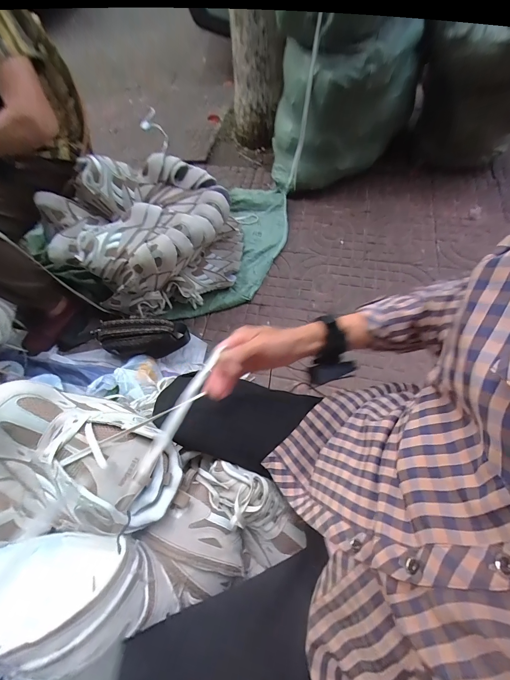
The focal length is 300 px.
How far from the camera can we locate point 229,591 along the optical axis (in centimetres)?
40.9

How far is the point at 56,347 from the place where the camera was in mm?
965

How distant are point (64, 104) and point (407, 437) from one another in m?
1.08

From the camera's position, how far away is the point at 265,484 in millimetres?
439

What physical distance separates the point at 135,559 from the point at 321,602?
0.760 ft

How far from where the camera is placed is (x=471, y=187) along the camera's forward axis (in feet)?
3.45

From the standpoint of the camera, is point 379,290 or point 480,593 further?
point 379,290

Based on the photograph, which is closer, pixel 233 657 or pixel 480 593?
pixel 480 593

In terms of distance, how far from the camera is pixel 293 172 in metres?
1.11

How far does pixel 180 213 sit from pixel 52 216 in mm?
340

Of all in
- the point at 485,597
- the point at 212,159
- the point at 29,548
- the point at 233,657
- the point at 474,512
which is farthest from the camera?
the point at 212,159

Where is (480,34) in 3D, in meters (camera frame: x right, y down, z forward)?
(0.593, -0.804, 0.781)

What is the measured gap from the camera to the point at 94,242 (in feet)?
2.48

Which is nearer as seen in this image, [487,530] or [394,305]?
[487,530]

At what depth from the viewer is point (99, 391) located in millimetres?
861

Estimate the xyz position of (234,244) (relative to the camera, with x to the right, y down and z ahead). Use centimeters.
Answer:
(-7.2, -33.6, 104.3)

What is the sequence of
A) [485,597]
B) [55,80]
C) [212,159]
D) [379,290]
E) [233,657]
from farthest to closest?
[212,159]
[379,290]
[55,80]
[233,657]
[485,597]

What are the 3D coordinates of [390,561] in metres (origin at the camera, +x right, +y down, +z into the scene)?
(0.106, 0.172, 0.231)

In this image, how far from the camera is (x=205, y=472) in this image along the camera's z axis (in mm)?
443

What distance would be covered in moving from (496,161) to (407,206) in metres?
0.33

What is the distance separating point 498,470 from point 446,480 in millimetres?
47

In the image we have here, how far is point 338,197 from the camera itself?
3.961 ft

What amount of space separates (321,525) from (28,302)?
943 millimetres
